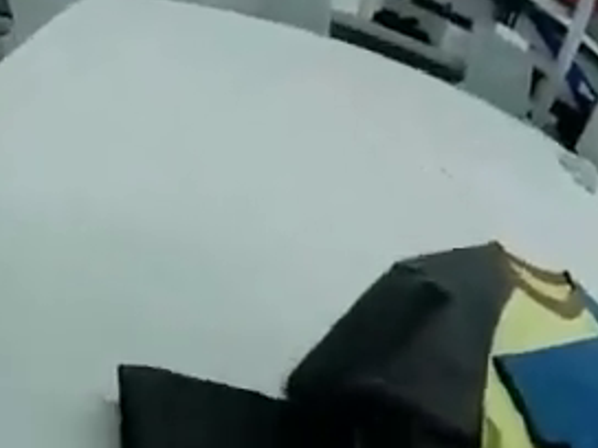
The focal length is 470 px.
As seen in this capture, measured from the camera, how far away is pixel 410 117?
64.6 cm

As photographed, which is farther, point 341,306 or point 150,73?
point 150,73

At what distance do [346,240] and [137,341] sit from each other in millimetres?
169

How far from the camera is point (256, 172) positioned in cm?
35.0

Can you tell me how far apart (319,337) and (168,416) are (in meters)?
0.102

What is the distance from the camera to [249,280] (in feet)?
0.823

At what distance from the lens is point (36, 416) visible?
14.5 cm

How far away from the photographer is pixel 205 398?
166 millimetres

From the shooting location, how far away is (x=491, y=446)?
214 mm

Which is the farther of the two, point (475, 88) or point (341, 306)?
point (475, 88)

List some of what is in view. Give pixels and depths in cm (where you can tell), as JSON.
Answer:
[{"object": "white table", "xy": [93, 185], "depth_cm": 27.3}, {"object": "blue sleeve", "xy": [592, 396]}, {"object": "dark grey sleeve", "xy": [401, 352]}]

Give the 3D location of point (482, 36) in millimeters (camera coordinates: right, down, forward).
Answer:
(994, -967, 2127)

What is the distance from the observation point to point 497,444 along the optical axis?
21.4 centimetres

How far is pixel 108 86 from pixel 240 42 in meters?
0.331

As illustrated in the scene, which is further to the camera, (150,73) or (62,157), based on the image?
(150,73)

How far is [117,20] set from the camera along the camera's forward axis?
633 mm

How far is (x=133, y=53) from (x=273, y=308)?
405 mm

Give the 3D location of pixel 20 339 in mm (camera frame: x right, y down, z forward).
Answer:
(-117, 47, 168)
